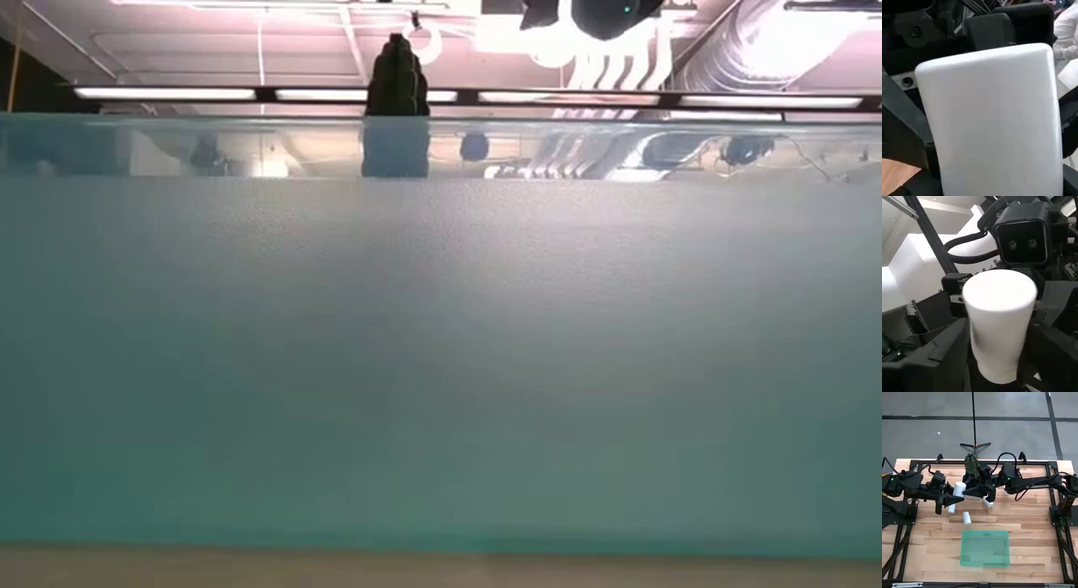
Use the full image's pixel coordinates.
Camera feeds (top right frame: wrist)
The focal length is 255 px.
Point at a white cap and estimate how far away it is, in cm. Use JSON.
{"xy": [992, 131], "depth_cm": 7.0}
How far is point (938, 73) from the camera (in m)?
0.07
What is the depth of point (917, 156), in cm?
10.2
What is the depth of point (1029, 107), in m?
0.07
